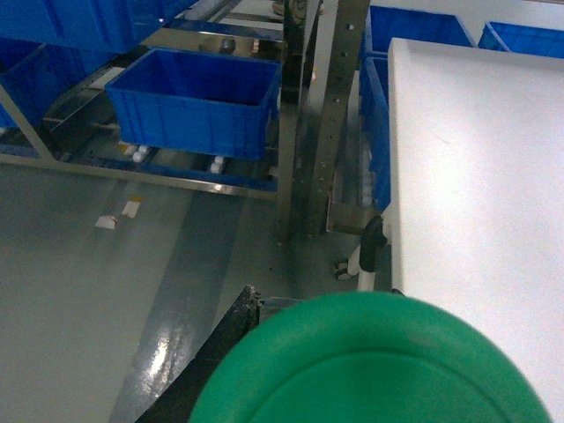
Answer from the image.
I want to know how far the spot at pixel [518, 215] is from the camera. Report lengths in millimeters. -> 335 mm
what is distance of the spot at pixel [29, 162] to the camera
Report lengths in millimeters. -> 978 mm
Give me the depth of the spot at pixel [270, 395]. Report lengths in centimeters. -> 6.4 cm
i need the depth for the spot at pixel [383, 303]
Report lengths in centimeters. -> 7.4 cm
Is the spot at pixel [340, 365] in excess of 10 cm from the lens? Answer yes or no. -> no
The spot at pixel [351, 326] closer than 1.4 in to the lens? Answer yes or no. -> no
